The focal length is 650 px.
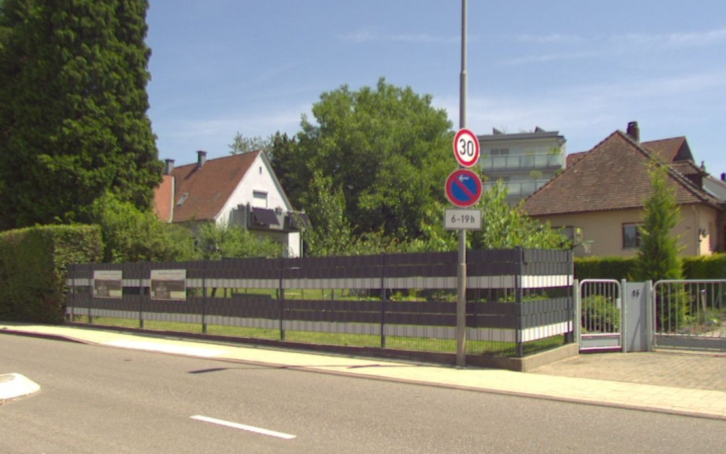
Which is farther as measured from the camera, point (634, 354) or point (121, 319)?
point (121, 319)

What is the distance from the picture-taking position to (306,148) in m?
50.4

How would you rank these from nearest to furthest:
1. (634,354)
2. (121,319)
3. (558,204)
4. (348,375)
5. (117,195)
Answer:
(348,375) → (634,354) → (121,319) → (117,195) → (558,204)

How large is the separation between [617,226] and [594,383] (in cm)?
2401

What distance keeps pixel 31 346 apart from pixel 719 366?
46.1 ft

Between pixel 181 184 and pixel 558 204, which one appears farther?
pixel 181 184

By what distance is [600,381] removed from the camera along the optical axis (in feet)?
28.8

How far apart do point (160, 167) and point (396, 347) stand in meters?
15.7

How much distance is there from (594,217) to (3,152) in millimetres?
25496

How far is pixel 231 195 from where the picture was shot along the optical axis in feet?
127

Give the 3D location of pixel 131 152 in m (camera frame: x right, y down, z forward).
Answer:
(-8.38, -2.60, 23.42)

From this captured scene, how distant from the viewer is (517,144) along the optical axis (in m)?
62.3

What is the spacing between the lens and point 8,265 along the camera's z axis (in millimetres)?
20069

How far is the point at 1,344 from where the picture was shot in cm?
1509

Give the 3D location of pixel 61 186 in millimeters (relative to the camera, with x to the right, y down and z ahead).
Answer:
(-10130, -1302, 21592)

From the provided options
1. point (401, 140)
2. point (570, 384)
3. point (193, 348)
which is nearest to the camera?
point (570, 384)

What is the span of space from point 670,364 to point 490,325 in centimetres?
312

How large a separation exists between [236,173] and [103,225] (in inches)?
783

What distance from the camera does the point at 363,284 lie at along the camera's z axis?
38.2 feet

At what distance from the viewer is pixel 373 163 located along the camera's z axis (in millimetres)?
46745

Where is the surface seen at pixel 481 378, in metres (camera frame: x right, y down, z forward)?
(1.69, 2.12, 9.37)

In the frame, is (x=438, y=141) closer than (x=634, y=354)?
No

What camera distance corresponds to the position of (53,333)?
16378 millimetres
